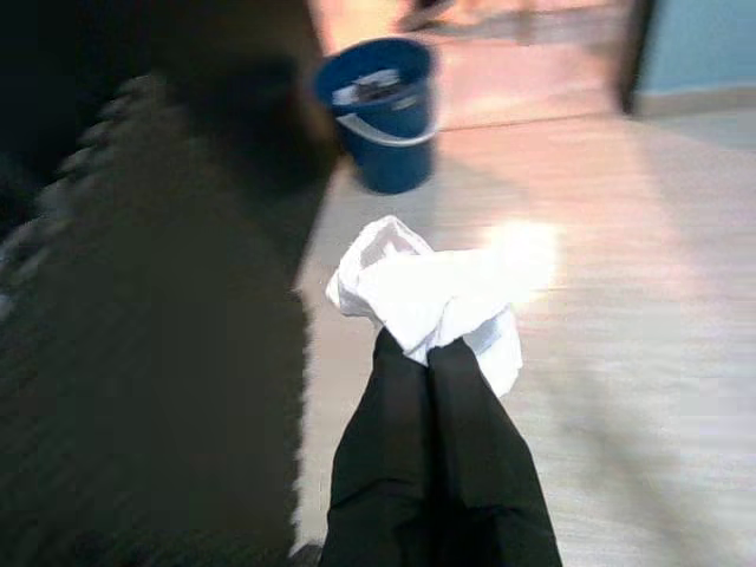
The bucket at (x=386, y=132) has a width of 8.5 inches.
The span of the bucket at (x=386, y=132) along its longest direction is 14.0 inches.
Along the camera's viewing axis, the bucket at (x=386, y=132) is 40.6 inches out.
